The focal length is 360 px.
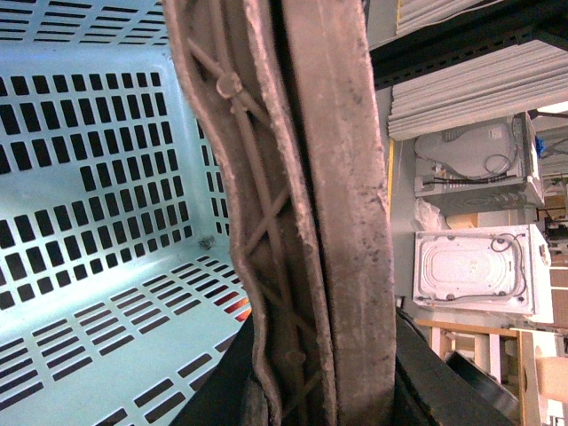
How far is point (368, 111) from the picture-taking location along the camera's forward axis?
6.6cm

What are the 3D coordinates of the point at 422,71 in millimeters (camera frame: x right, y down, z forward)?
(290, -304, 733)

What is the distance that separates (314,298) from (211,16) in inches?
2.35

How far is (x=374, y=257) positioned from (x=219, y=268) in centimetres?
27.7

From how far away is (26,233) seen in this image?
0.277 meters

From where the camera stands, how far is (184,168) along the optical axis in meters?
0.362

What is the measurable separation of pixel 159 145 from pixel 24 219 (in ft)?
0.415

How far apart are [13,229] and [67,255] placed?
4.5cm

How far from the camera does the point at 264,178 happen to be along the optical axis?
2.95 inches

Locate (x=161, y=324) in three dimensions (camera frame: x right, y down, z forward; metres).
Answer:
(-0.094, 0.082, 0.271)

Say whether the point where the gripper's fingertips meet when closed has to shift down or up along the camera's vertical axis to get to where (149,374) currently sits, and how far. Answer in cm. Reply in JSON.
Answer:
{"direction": "down", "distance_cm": 8.1}

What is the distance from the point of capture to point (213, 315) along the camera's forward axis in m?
0.279

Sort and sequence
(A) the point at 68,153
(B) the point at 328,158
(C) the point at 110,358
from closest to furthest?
(B) the point at 328,158 < (C) the point at 110,358 < (A) the point at 68,153

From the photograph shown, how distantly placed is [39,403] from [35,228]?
13.3 centimetres

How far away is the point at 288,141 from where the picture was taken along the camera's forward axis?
68 mm

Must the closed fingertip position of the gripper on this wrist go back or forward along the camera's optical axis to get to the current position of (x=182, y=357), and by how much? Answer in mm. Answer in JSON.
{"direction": "forward", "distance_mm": 140}

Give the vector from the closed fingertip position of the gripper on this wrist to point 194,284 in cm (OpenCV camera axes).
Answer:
(-8.8, 3.8, 21.1)

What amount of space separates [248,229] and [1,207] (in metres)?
0.281

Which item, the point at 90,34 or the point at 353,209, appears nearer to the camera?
the point at 353,209

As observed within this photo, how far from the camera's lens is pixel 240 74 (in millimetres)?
71

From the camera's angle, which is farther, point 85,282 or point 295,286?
point 85,282

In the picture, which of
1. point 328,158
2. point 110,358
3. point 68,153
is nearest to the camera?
point 328,158

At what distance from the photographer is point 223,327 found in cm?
26.7

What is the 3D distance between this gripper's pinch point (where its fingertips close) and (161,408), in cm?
16.4

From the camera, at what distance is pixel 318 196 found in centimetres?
6.9

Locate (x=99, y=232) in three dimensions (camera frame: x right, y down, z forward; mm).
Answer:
(-166, 14, 318)

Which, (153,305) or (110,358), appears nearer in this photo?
(110,358)
